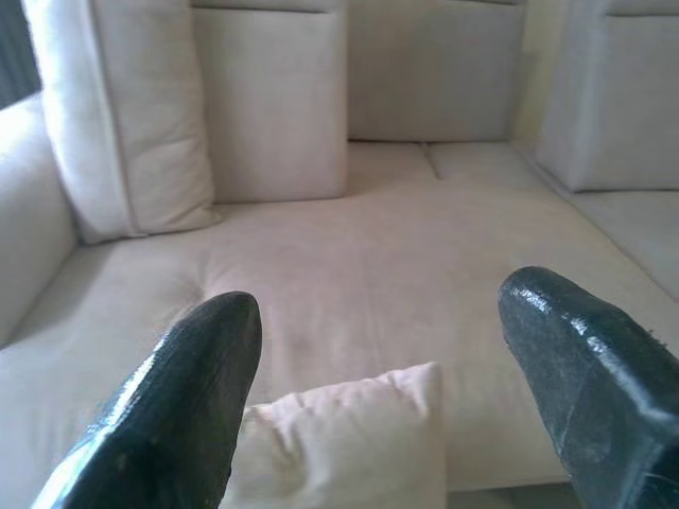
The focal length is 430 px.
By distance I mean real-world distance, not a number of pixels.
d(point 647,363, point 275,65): 96.2 centimeters.
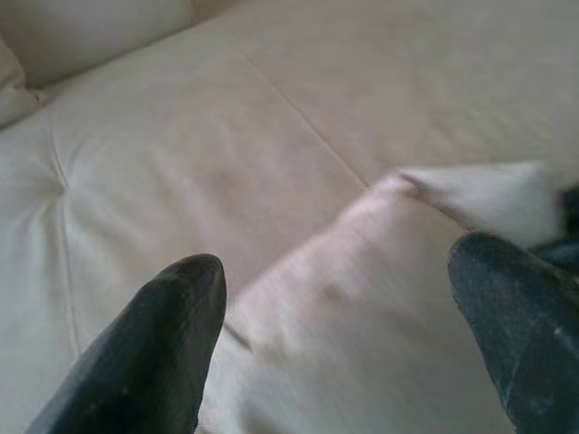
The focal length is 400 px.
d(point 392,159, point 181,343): 34.2 centimeters.
